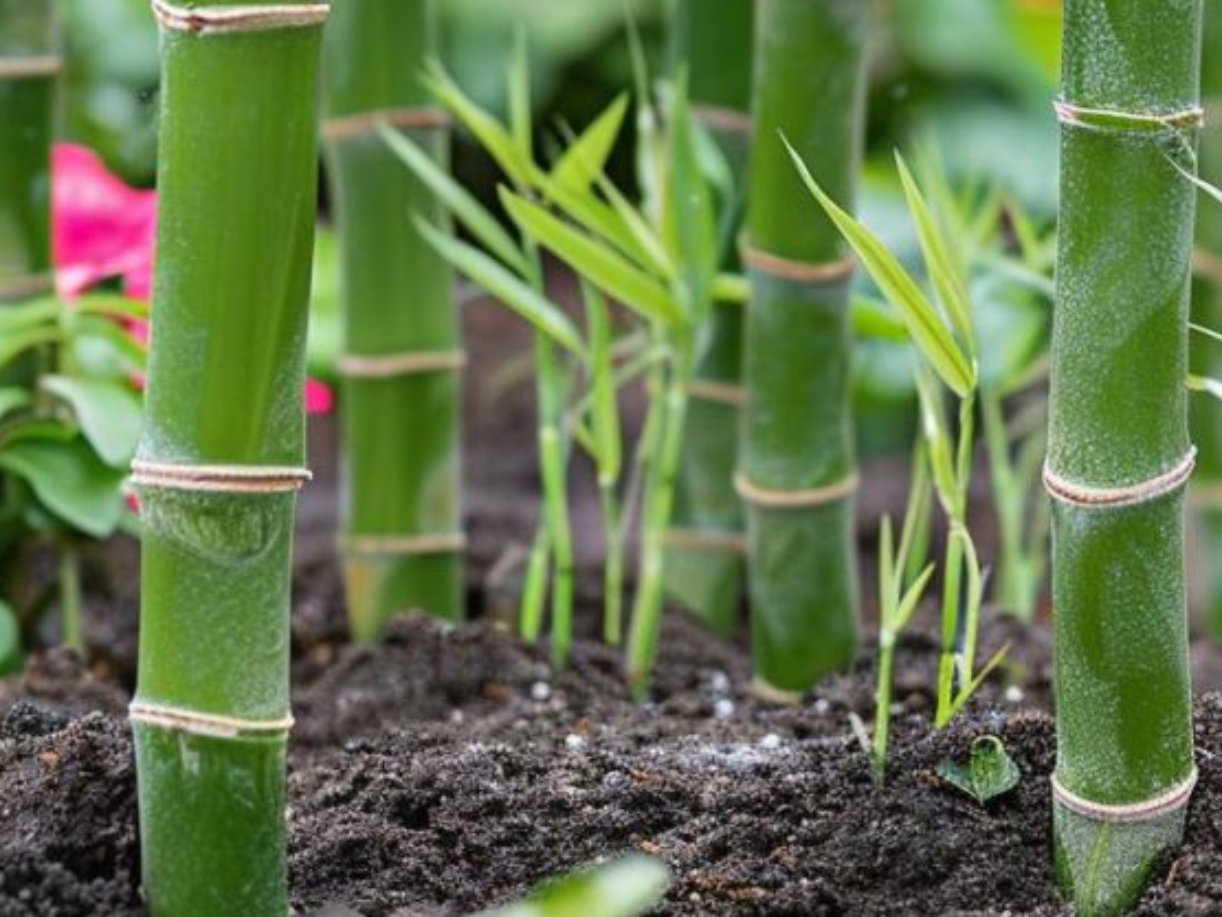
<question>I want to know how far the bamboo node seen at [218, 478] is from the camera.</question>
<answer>97.7 cm</answer>
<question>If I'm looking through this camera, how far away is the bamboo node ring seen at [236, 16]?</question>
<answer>95.9 cm</answer>
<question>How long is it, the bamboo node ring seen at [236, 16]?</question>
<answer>4.4 cm</answer>
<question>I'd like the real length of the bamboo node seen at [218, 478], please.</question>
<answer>4.5 cm</answer>
